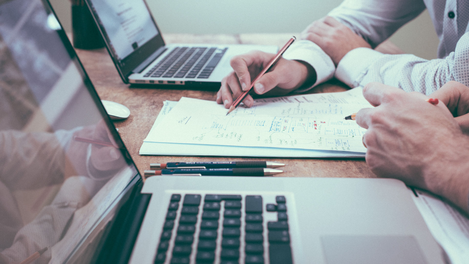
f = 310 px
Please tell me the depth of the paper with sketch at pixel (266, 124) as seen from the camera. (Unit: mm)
Approximately 405 mm.
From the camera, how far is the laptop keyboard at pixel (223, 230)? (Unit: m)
Approximately 0.255 m.
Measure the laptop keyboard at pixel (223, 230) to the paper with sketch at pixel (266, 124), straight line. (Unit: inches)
Approximately 7.2 in.
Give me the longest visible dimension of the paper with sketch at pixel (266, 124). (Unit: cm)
Approximately 27.3 cm.
